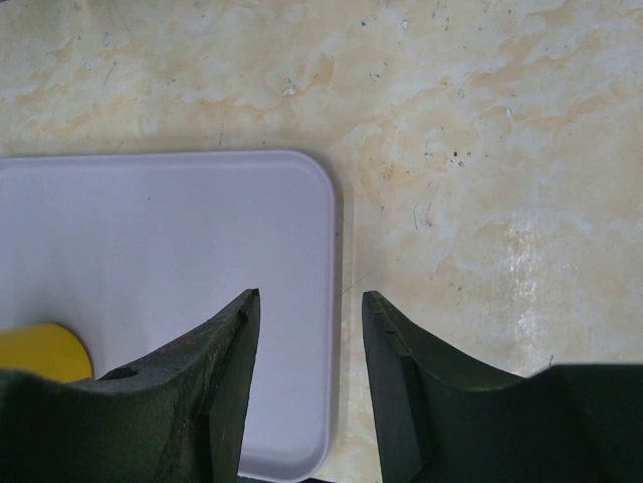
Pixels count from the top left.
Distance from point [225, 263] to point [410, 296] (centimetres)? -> 12.8 cm
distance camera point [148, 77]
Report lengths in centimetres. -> 28.8 cm
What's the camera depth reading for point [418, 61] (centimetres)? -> 24.2 cm
